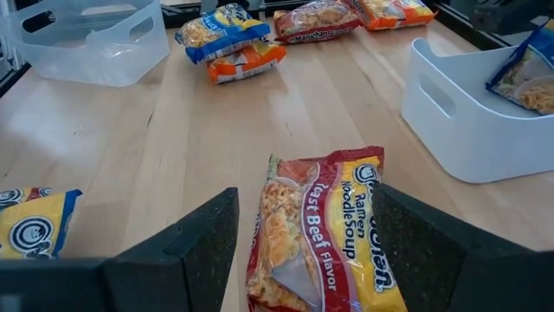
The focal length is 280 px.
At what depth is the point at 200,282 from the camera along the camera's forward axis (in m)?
0.07

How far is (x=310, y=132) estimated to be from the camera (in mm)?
312

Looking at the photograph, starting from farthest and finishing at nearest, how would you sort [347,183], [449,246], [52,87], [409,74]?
[52,87] → [409,74] → [347,183] → [449,246]

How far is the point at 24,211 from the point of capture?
0.630 feet

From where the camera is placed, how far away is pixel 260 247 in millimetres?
199

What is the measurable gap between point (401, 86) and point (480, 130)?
16.8 centimetres

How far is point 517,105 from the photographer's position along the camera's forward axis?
1.036 ft

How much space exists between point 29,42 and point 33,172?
252 mm

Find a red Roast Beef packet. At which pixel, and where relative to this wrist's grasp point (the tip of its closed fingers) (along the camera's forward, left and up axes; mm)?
[319,226], offset (84, -19, -30)

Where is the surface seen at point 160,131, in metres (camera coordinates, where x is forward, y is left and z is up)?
(0.328, 0.135, 0.028)

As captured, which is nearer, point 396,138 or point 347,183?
point 347,183

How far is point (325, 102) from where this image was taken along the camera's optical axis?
0.35m

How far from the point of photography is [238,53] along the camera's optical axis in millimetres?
378

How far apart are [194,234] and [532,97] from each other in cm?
37.2

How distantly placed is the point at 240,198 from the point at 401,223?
183mm

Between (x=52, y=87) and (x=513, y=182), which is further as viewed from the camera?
(x=52, y=87)

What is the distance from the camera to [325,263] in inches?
6.90

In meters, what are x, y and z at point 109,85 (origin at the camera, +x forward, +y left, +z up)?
(0.404, 0.240, 0.101)
